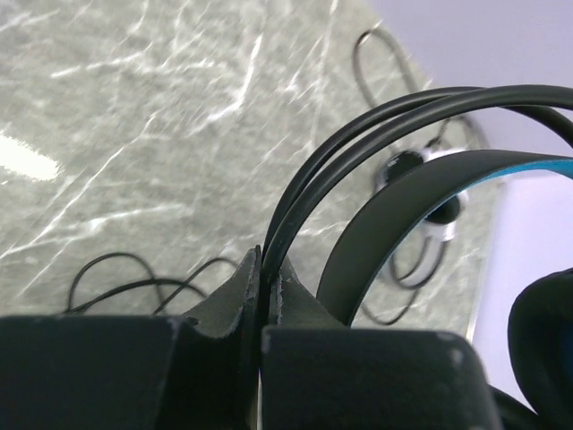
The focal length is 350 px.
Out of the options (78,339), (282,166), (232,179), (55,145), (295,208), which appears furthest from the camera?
(282,166)

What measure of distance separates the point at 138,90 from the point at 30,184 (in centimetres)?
12.7

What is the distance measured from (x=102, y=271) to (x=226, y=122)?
0.200 m

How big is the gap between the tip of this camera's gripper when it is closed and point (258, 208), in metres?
0.269

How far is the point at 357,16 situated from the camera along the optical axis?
51.3cm

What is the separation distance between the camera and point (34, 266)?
0.288 metres

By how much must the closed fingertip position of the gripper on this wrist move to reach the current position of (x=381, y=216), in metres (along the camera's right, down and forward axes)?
(0.043, -0.018, -0.014)

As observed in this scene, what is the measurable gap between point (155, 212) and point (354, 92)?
332 millimetres

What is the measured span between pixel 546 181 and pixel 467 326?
1.246 feet

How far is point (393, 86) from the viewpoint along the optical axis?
1.844 feet

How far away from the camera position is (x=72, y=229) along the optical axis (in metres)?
0.304

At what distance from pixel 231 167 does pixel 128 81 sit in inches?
5.18

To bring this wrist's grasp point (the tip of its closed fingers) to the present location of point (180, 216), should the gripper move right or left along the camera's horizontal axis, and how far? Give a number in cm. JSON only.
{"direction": "left", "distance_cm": 10.2}

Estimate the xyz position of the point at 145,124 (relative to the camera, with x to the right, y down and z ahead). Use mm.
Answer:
(-136, -91, 339)

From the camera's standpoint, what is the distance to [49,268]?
11.60 inches

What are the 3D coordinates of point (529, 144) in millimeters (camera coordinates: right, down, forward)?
(497, -148, 706)

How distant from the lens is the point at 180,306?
1.185 ft

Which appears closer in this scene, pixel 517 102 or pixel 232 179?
pixel 517 102

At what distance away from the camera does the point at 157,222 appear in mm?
347

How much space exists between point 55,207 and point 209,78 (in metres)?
0.200

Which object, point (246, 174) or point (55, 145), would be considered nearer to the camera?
point (55, 145)

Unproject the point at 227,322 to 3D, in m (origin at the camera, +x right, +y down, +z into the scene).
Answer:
(-0.012, 0.023, 0.075)

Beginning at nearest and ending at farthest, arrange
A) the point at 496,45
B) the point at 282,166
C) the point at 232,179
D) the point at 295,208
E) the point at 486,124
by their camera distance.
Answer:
the point at 295,208 → the point at 232,179 → the point at 282,166 → the point at 496,45 → the point at 486,124

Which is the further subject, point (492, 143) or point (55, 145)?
point (492, 143)

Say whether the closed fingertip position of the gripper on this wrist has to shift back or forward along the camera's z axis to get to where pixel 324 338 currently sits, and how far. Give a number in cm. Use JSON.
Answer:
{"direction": "back", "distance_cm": 11.7}

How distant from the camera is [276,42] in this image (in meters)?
0.429

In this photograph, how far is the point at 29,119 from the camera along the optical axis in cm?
28.6
